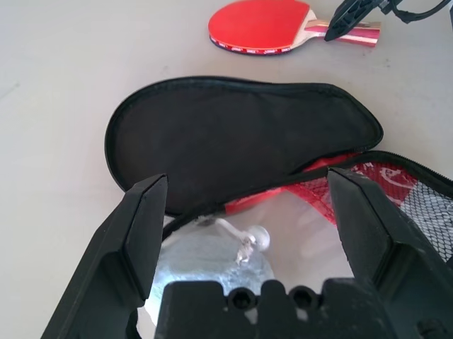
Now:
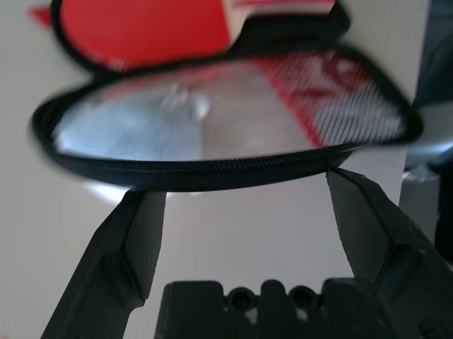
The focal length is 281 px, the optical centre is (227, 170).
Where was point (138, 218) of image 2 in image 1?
on the gripper
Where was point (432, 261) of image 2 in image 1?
on the gripper
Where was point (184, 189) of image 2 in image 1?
on the gripper
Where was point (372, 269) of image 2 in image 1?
on the gripper
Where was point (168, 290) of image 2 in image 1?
on the gripper
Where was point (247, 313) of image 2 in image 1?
on the gripper
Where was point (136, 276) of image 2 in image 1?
on the gripper
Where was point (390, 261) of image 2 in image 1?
on the gripper
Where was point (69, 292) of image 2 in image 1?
on the gripper
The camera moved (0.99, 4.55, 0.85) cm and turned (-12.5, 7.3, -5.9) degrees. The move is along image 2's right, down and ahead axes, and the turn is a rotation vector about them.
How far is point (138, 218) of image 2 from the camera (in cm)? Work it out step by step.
In image 1: it moves with the camera, so can't triangulate
Depth by eye ≈ 9.0 cm
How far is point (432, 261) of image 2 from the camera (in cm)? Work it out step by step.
In image 1: it moves with the camera, so can't triangulate
Depth by eye ≈ 6.8 cm
